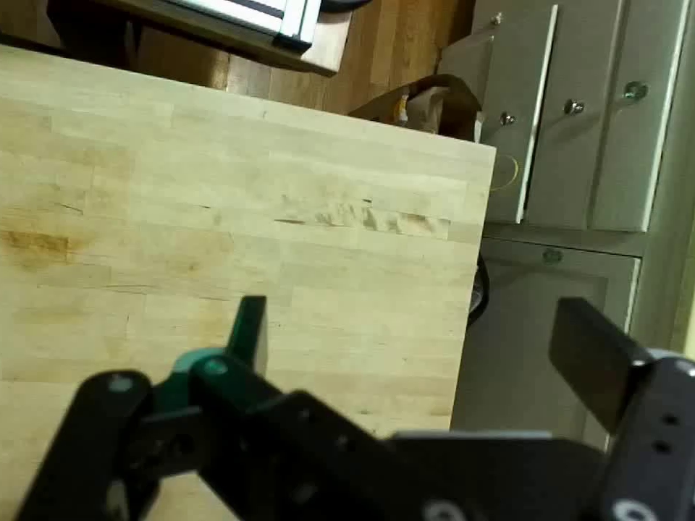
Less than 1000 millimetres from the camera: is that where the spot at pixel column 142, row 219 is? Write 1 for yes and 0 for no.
1
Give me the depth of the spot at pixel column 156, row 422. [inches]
4.2 inches
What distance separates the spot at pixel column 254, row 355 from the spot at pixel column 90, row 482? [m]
0.050 metres
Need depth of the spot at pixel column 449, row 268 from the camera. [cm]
63.1 centimetres
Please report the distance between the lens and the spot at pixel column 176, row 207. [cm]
51.1 centimetres
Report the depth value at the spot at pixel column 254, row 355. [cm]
12.5 centimetres
